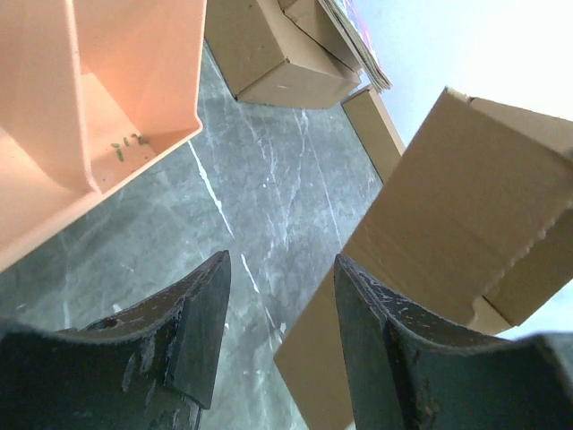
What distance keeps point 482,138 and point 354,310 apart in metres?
0.080

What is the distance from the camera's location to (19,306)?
134 mm

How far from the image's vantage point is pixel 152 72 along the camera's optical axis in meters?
0.188

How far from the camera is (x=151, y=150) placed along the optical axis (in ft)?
0.696

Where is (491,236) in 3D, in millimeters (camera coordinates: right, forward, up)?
(79, 133, -7)

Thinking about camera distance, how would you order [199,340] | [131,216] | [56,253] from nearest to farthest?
1. [199,340]
2. [56,253]
3. [131,216]

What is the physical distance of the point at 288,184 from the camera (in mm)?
348

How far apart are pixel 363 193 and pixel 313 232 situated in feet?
0.664

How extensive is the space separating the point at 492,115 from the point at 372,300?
3.31 inches

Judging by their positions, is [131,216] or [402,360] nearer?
[402,360]

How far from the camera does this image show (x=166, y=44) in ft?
0.581

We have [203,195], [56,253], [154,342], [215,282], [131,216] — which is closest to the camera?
[154,342]

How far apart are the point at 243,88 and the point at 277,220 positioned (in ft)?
0.401

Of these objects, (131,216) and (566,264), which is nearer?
(131,216)

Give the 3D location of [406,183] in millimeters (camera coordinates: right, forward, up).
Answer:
(53, 153, 15)

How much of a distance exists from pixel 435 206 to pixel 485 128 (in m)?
0.035

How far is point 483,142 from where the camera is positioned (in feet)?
0.428

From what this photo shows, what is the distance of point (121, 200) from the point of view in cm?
18.8

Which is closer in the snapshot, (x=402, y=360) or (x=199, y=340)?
(x=402, y=360)

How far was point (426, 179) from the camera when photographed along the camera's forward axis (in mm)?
147

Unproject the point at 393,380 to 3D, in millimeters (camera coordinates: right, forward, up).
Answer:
(24, 76, -35)

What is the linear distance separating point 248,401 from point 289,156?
24.0 centimetres

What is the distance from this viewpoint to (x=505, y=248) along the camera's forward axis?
0.427 feet
